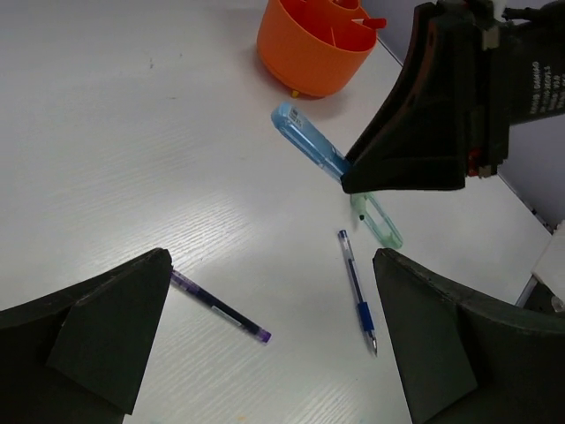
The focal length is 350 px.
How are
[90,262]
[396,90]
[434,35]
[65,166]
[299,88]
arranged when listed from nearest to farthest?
[434,35], [396,90], [90,262], [65,166], [299,88]

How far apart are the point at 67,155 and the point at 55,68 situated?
0.109 m

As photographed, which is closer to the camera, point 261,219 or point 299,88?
point 261,219

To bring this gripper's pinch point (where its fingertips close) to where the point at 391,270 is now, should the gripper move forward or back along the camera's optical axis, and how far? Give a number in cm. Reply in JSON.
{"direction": "back", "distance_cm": 2.0}

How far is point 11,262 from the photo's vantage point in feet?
0.844

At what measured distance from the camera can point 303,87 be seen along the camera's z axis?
1.509ft

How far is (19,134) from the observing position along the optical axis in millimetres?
305

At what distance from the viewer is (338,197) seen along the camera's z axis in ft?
1.396

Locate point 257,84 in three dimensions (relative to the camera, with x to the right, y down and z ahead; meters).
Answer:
(-0.037, -0.178, 0.464)

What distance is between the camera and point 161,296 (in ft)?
0.459

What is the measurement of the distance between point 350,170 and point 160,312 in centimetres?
15.9

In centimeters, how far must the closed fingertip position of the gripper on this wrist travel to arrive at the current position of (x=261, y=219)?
21.8

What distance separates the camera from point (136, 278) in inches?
4.60

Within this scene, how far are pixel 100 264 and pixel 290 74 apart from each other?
0.322 m

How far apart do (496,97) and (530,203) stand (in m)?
0.577

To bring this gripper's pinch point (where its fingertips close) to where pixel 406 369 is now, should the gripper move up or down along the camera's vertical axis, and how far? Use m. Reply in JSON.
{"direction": "down", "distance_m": 0.035}

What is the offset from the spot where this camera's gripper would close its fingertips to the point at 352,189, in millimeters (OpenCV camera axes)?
(55, -36, 101)

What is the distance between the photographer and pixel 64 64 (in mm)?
357

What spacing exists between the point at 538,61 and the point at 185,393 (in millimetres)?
315

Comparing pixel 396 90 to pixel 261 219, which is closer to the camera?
pixel 396 90

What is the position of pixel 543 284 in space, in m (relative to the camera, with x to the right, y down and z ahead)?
(0.384, 0.101, 0.507)

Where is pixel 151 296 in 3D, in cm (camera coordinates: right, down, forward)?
(-5.0, 3.0, 12.9)

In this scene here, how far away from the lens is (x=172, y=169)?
0.351 meters

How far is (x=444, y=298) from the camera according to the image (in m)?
0.088

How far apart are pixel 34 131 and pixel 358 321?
360mm

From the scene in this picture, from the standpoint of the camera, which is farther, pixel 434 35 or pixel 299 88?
pixel 299 88

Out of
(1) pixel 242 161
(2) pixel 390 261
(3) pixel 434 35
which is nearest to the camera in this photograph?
(2) pixel 390 261
